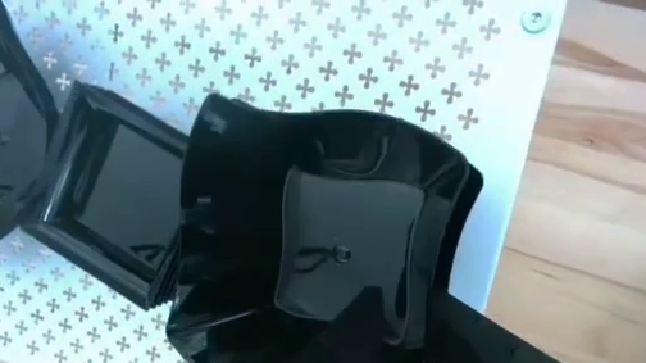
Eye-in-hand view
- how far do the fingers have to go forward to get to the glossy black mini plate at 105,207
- 65 mm ahead.
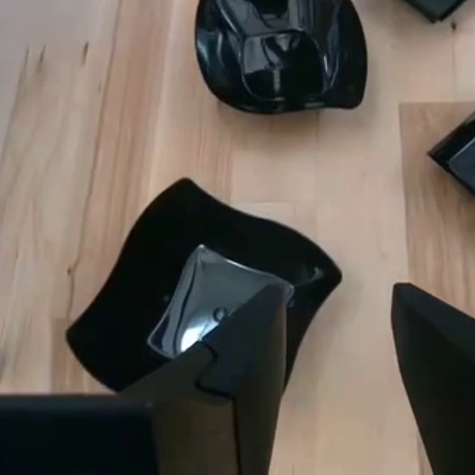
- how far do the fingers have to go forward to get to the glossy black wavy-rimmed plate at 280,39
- 143 mm ahead.
